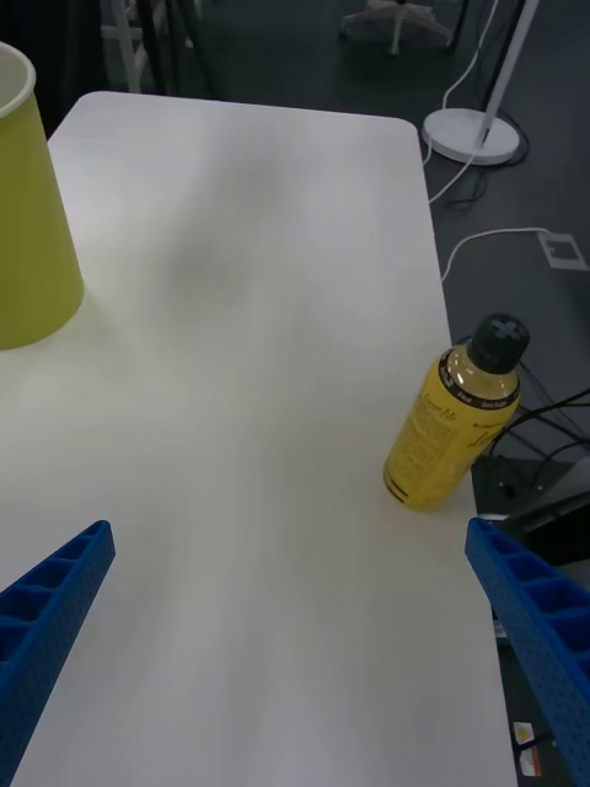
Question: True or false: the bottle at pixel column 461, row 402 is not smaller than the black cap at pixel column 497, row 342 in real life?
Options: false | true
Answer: true

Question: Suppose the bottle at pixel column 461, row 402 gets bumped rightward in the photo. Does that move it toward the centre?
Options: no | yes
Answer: no

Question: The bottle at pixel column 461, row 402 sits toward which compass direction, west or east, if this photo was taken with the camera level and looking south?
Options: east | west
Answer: west

